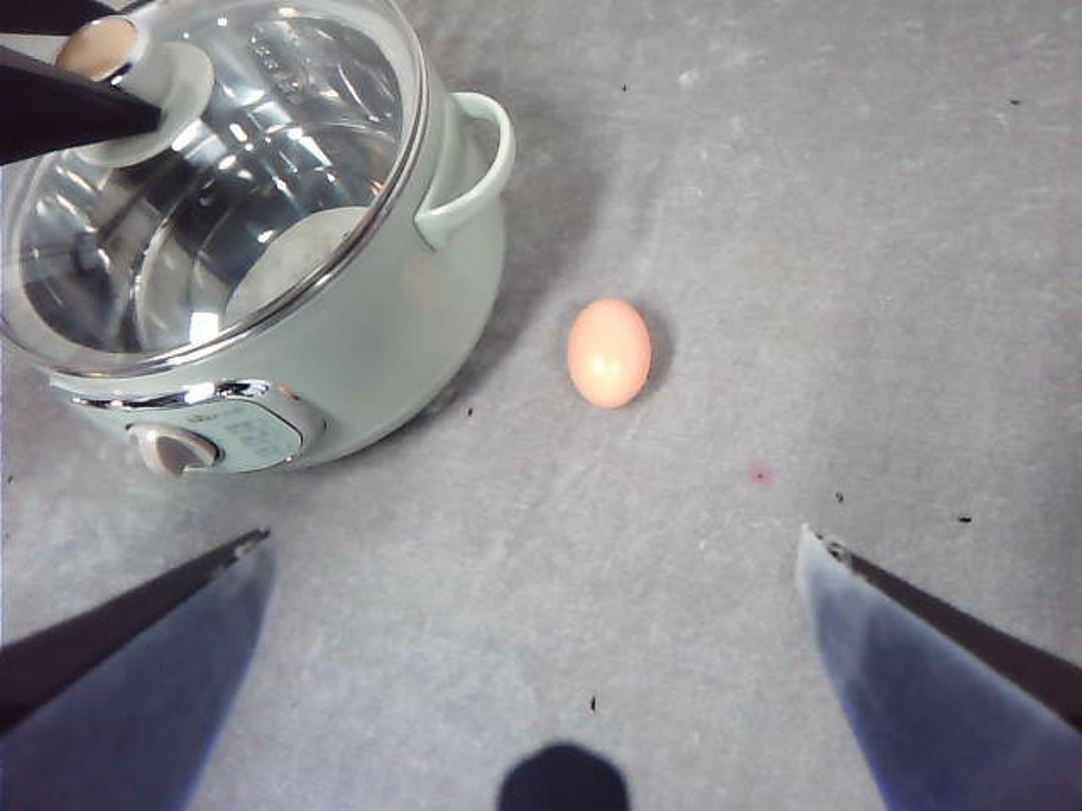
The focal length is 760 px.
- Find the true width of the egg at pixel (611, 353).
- 1.7 in.
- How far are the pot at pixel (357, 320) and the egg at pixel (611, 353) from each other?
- 4.8 in.
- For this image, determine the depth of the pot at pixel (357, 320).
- 12.8 in.
